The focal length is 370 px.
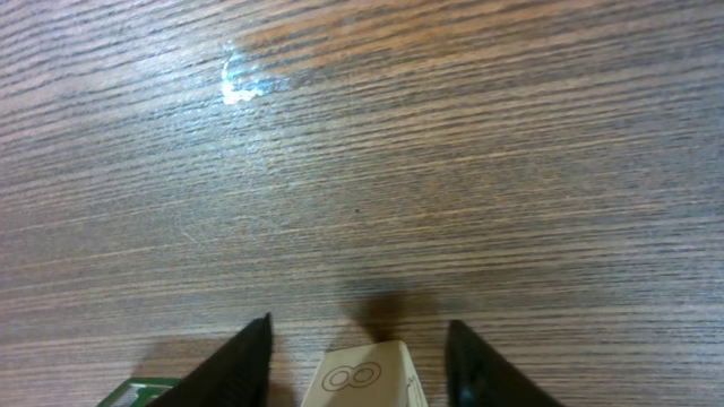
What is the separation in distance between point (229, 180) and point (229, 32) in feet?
0.148

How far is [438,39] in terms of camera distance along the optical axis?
9.8 cm

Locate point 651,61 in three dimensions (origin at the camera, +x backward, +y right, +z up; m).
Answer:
(-0.090, 0.072, 0.035)

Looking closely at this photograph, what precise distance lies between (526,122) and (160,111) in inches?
4.42

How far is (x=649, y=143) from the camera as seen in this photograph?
0.308 feet

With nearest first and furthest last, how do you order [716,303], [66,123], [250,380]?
[250,380]
[716,303]
[66,123]

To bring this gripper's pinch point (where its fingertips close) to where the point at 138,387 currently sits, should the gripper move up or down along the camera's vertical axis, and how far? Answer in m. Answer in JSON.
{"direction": "down", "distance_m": 0.039}

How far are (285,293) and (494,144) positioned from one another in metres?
0.083

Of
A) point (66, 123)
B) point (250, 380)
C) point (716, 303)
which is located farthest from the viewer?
point (66, 123)

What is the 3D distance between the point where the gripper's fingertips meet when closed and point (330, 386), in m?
0.020

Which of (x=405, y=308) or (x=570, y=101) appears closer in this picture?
(x=570, y=101)

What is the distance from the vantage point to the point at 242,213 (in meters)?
0.122

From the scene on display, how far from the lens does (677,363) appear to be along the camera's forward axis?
106 mm

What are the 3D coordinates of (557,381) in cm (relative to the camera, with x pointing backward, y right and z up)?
(-11.5, 6.3, -5.6)

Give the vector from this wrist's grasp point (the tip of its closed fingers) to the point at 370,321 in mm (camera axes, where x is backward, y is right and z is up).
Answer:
(-28, 4, -5)

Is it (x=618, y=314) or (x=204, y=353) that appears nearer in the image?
(x=618, y=314)

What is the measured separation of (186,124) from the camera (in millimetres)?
118

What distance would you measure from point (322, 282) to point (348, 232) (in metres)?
0.020

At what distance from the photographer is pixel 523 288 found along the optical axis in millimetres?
109

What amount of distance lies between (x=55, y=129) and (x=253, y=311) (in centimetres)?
9.6

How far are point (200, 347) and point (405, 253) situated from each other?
0.089 m

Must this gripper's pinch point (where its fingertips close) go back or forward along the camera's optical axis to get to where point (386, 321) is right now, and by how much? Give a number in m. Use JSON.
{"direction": "forward", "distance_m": 0.027}

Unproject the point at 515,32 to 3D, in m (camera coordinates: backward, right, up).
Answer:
(-0.094, 0.041, 0.044)

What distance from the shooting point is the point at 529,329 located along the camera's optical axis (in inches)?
4.41

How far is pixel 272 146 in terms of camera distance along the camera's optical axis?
0.114 metres

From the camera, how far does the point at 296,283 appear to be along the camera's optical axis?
0.409 ft
